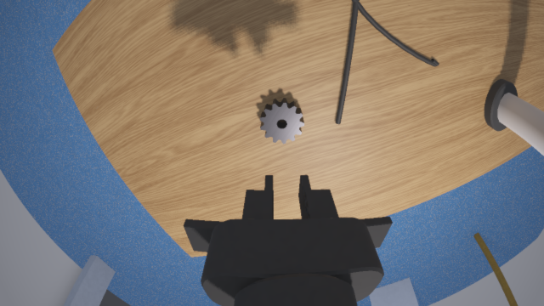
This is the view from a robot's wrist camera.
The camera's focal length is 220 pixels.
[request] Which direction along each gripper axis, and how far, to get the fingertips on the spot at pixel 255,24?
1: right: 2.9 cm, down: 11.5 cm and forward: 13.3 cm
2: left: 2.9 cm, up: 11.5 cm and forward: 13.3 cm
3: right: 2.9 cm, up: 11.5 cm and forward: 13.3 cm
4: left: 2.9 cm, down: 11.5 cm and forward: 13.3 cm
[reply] 2
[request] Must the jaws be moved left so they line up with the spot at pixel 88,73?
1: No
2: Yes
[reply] 2
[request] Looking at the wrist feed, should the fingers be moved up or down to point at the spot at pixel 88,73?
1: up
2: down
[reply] 1
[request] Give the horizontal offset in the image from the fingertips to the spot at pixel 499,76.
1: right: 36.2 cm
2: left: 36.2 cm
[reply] 1
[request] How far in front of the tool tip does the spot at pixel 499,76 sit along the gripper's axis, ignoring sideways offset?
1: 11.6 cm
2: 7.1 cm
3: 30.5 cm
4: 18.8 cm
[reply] 1
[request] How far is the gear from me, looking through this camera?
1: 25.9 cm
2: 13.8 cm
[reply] 1
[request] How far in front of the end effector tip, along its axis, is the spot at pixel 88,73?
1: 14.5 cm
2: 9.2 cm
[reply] 1
